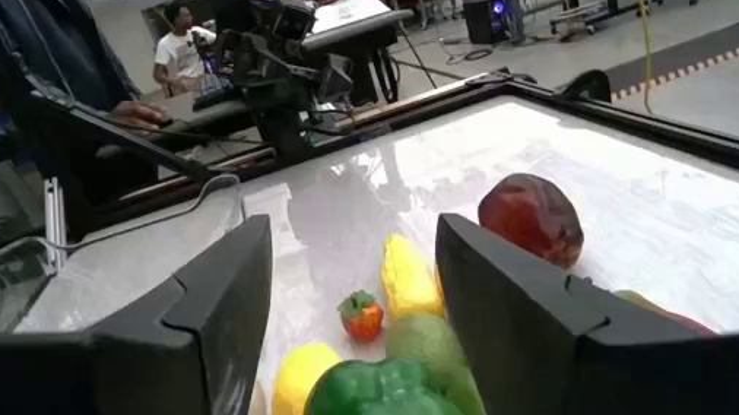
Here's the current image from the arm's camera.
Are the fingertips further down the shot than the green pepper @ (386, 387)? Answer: no
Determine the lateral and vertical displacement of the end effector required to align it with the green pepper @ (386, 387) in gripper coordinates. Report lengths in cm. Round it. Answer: 2 cm to the right and 11 cm down
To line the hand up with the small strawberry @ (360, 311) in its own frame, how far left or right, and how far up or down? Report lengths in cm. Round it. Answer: 3 cm to the right and 17 cm down
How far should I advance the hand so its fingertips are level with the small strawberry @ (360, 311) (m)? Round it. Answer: 0.19 m
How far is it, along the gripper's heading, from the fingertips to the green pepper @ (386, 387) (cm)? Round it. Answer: 6 cm
